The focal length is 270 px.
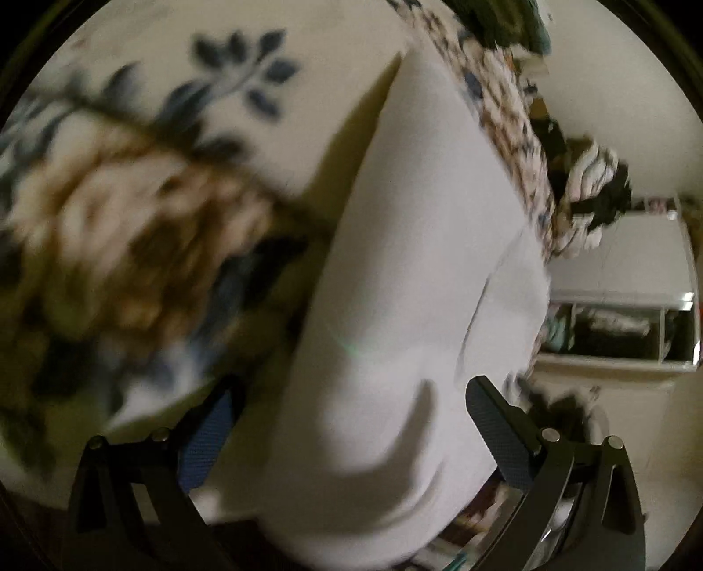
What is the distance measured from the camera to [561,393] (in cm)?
179.4

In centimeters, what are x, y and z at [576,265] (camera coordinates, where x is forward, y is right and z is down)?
(173.0, 195.3, -24.9)

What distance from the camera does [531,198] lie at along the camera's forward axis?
13.43 inches

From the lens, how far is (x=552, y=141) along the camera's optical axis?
1.189 metres

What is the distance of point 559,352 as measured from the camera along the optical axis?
1762 mm

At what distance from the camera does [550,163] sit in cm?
130.1

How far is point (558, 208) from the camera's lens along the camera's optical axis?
1241mm

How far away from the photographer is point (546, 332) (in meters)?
1.881

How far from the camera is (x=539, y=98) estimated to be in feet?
3.872

